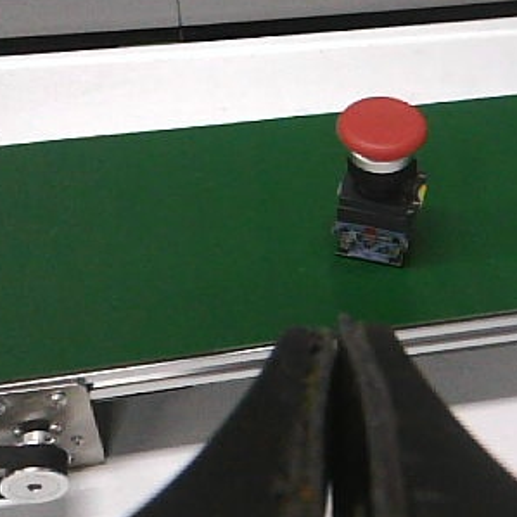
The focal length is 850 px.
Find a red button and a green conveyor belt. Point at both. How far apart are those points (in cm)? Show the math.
Red button: at (381, 130), depth ≈ 34.8 cm
Green conveyor belt: at (44, 260), depth ≈ 39.6 cm
Gap across the image ≈ 16.5 cm
Depth gap = 39.6 − 34.8 = 4.8 cm
Straight-line distance = √(gap across the image² + depth gap²) = √(16.5² + 4.8²) = 17.2 cm
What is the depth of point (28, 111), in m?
0.572
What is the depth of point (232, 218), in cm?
41.6
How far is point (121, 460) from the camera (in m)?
0.400
